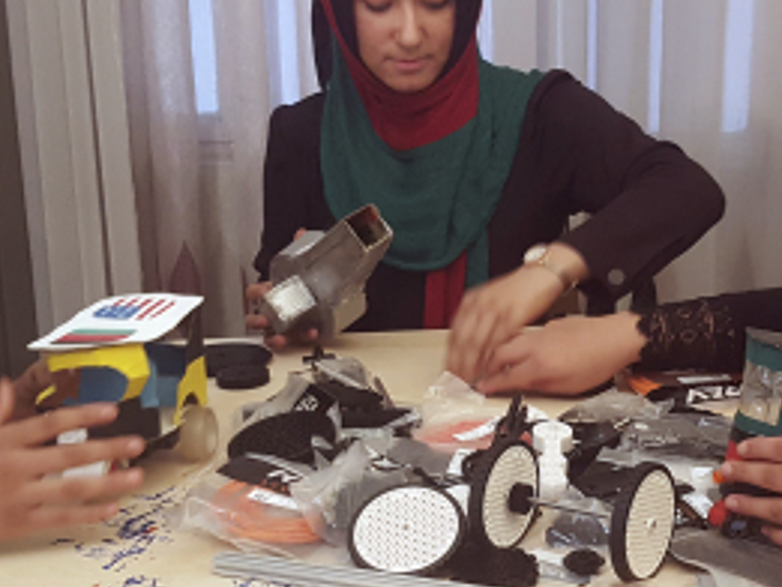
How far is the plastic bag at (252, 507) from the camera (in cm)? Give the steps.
Endpoints: (187, 497), (322, 539)
Real span ≈ 12.1 cm
Apparent span = sqrt((322 - 187)^2 + (539 - 497)^2) = 141 px
Focal length ≈ 1170 px
Depth = focal length * real span / apparent span = 1170 * 12.1 / 141 = 100.4 cm
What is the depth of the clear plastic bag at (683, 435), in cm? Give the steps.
Endpoints: (627, 429), (729, 439)
Real span ≈ 10.5 cm
Apparent span = sqrt((729 - 627)^2 + (439 - 429)^2) = 102 px
Depth = focal length * real span / apparent span = 1170 * 10.5 / 102 = 120.4 cm
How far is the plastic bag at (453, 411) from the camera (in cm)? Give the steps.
Endpoints: (422, 400), (491, 436)
Real span ≈ 8.6 cm
Apparent span = sqrt((491 - 422)^2 + (436 - 400)^2) = 78 px
Depth = focal length * real span / apparent span = 1170 * 8.6 / 78 = 129.0 cm
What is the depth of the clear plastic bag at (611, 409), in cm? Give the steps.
Endpoints: (561, 414), (665, 412)
Real span ≈ 11.5 cm
Apparent span = sqrt((665 - 561)^2 + (414 - 412)^2) = 104 px
Depth = focal length * real span / apparent span = 1170 * 11.5 / 104 = 129.4 cm
